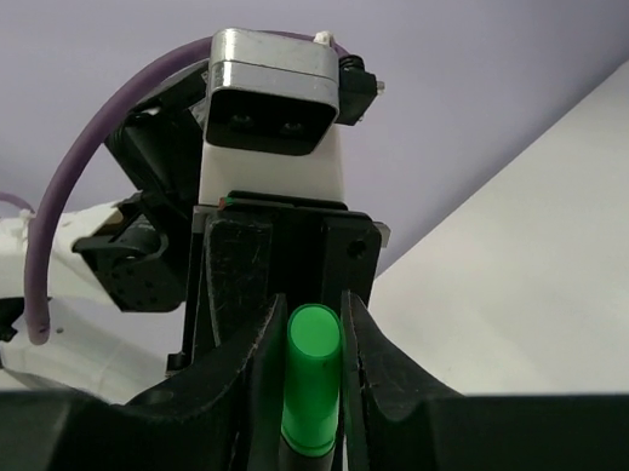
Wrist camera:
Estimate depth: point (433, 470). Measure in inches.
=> About 1.2 in from the camera.
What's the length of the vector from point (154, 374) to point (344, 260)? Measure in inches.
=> About 14.6 in.
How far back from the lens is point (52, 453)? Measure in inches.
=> Roughly 1.3 in from the viewpoint.
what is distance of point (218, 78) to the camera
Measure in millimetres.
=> Estimated at 153 mm.
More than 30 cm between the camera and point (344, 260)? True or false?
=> False
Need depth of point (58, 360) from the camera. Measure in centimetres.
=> That's 43.8 cm.
